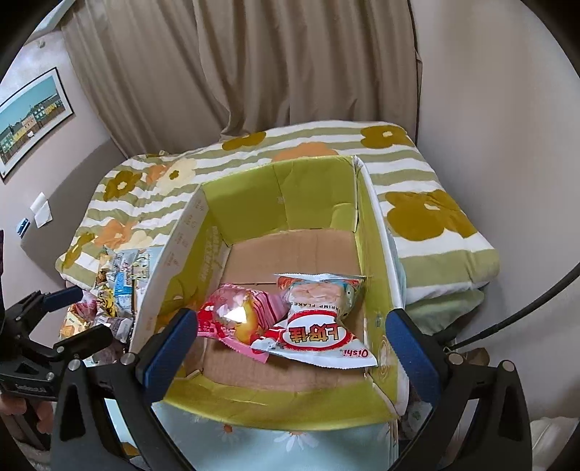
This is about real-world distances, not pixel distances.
[request] I want to know how far the spot at <218, 272> is from the spot at <251, 122>.
[reply] Roughly 108.7 centimetres
[request] Find a pink snack bag. Give the pixel, then the depth in centimeters.
[reply] <231, 315>, 20.9 centimetres
[request] Would the spot at <116, 310> be more than 70 centimetres from the camera in this shot? Write 1 for yes and 0 for no.
[reply] 0
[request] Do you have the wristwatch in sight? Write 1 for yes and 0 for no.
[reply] 0
